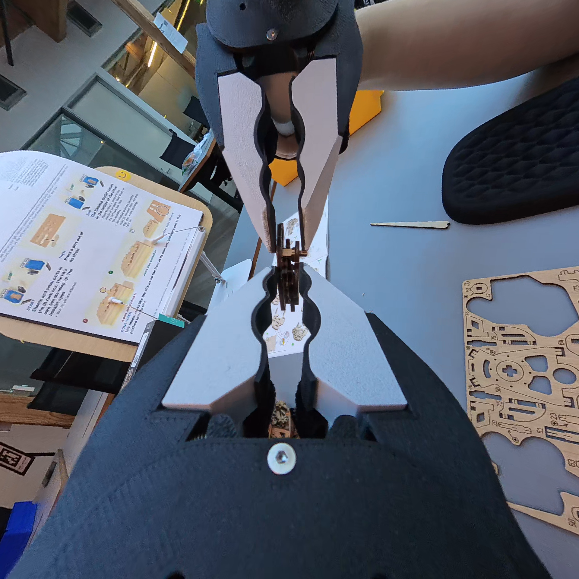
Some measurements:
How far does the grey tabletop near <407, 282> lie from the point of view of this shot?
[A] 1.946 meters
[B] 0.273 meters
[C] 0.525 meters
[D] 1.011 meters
B
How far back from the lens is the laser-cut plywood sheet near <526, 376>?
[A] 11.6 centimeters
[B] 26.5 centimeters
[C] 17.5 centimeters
C
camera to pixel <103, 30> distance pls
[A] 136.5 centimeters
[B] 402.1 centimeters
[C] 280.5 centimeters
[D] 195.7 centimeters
B
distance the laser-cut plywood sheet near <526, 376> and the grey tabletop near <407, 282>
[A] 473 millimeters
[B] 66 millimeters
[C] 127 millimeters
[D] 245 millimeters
C
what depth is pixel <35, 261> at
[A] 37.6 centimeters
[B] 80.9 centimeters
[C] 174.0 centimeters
A
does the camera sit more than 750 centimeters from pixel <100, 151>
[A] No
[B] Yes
A
